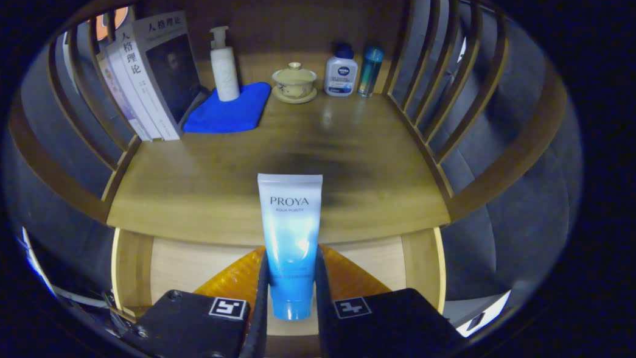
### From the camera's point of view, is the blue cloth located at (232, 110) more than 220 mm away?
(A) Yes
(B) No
(A) Yes

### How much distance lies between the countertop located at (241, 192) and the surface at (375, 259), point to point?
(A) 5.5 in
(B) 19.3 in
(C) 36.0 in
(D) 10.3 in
(D) 10.3 in

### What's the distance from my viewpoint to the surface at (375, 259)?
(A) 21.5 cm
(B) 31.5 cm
(B) 31.5 cm

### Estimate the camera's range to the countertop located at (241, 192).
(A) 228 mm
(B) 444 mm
(A) 228 mm

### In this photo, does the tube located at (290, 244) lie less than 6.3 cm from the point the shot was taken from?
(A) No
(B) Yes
(A) No

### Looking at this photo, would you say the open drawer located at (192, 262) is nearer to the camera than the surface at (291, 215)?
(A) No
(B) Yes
(A) No

